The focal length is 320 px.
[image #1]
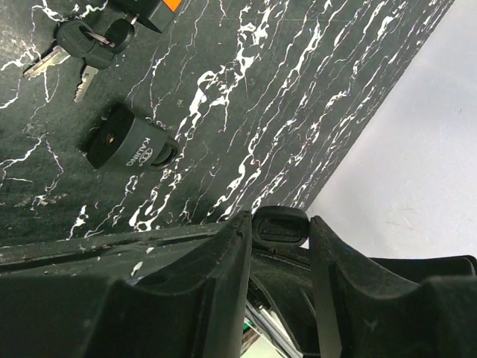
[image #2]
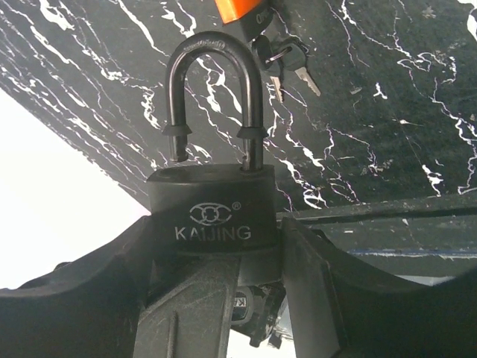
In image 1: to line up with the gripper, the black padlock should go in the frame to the right.
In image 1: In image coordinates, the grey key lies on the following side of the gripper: left.
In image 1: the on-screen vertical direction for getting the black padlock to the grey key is up
